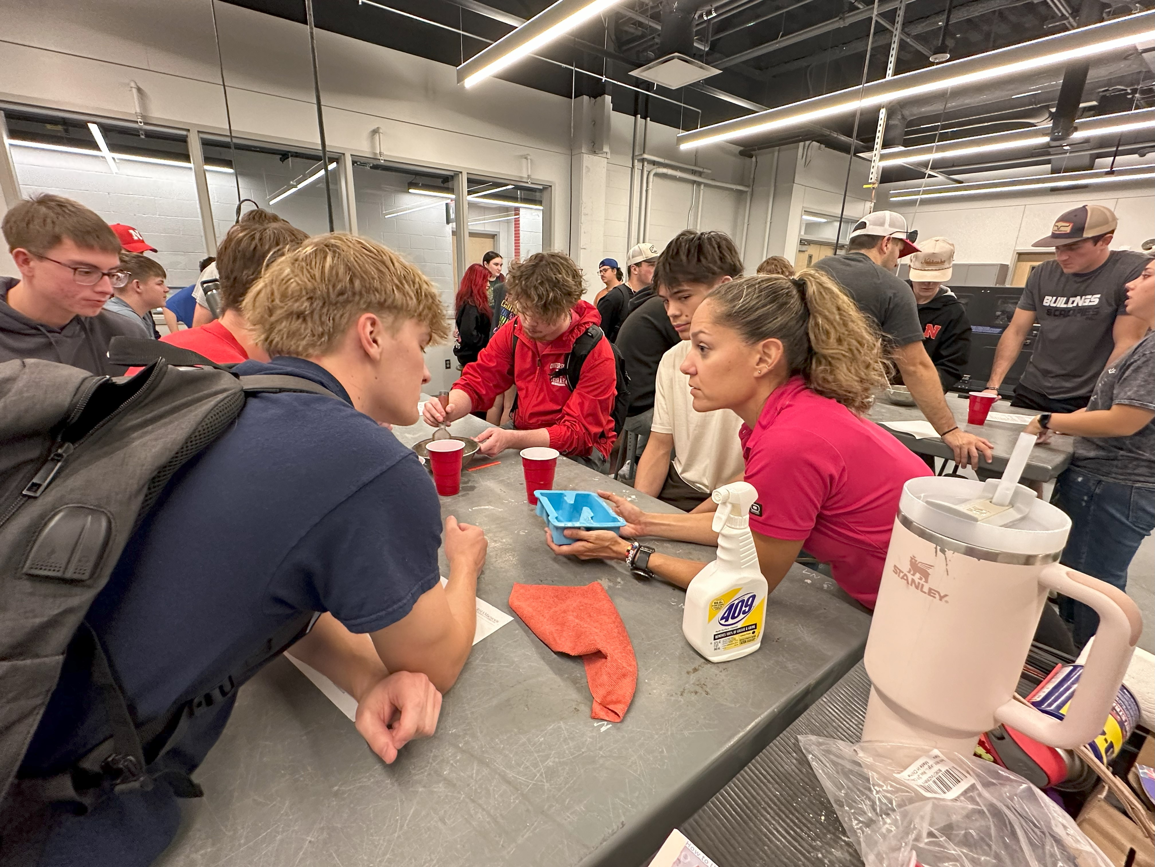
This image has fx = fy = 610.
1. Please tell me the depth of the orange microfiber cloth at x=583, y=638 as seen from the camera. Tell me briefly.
Maybe 0.82 m.
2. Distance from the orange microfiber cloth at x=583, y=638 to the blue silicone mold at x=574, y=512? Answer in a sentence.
I get 0.29 m.
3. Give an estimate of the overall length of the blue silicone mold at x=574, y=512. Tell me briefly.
Estimated 0.16 m.
